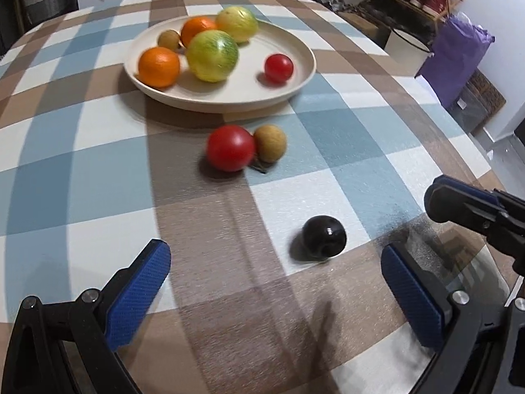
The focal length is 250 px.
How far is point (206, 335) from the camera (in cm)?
10.9
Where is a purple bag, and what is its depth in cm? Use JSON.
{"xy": [458, 63], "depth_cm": 98.5}
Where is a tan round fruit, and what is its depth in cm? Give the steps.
Pixel: (269, 142)
Edges: (268, 124), (273, 164)
Size in pixels = √((273 − 268)² + (164 − 124)²) = 40 px
True size ≈ 2.7 cm
Distance from the camera = focal length × true size / size in pixels = 250 × 2.7 / 40 = 16.9 cm
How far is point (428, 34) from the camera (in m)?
1.186
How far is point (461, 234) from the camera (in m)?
0.184
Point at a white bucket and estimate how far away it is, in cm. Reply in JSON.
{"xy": [408, 45], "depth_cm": 102.4}
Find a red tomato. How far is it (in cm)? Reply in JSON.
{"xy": [230, 148], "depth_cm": 15.6}
